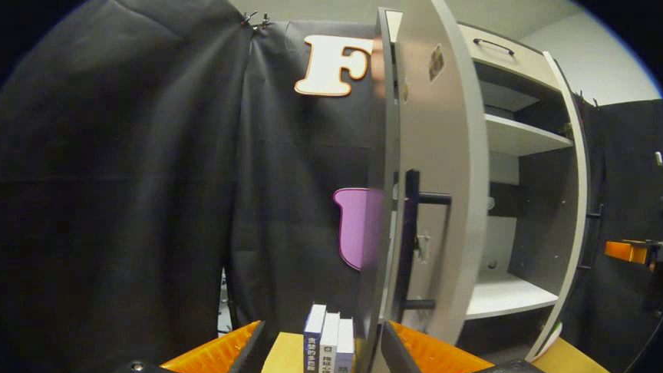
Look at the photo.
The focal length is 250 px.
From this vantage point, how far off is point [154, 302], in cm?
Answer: ~36.3 cm
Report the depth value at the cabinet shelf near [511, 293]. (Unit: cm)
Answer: ~43.8 cm
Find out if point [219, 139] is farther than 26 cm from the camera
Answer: yep
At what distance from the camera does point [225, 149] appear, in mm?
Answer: ~615 mm
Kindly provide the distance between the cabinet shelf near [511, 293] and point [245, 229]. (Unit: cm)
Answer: ~75.8 cm
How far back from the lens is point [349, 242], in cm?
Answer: ~71.2 cm
